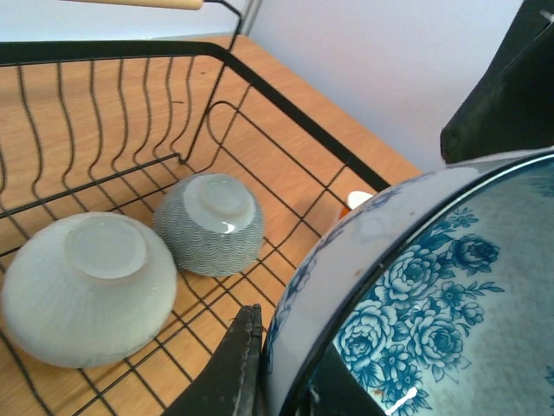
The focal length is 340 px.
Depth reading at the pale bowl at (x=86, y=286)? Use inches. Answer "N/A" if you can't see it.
About 8.4 inches.
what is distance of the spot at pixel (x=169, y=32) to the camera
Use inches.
About 26.5 inches.
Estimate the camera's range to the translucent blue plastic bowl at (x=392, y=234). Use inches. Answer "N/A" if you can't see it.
N/A
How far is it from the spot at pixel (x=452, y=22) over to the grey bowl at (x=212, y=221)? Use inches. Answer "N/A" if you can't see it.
About 24.8 inches.
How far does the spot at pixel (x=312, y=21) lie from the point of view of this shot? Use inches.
About 30.1 inches.
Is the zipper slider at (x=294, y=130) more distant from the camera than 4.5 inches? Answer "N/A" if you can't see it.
N/A
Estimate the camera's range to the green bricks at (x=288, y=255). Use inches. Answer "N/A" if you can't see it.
N/A
